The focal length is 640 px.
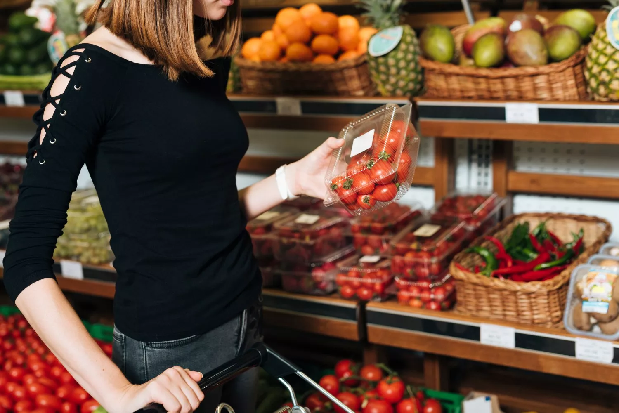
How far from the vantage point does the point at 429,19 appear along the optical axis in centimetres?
262

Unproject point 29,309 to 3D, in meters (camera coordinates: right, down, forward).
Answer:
(-0.50, 0.18, 1.13)

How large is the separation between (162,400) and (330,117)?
1.45 metres

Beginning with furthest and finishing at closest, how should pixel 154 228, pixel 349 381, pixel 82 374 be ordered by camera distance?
1. pixel 349 381
2. pixel 154 228
3. pixel 82 374

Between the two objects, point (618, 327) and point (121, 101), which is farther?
point (618, 327)

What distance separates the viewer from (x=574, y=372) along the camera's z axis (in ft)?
6.20

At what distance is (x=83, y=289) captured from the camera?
2.80 meters

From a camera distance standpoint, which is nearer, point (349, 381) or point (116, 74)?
point (116, 74)

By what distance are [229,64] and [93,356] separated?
91 cm

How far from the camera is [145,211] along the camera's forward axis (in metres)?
1.36

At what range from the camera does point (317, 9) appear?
7.96 feet

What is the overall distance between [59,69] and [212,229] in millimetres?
475

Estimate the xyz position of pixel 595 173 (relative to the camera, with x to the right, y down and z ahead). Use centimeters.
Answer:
(110, -13, 246)

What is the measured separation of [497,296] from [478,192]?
69cm

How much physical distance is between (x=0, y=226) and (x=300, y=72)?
178 centimetres

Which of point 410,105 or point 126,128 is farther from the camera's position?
point 410,105

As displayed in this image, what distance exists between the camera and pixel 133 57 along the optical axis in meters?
1.33

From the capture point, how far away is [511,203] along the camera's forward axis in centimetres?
266

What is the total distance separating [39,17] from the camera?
11.1 ft

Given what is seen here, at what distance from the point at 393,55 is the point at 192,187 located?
1.05 m

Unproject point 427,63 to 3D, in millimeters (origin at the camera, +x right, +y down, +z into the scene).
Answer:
(389, -472, 2107)

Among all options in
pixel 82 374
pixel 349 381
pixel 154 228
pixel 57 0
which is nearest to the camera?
pixel 82 374

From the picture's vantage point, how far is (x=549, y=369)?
1922 mm
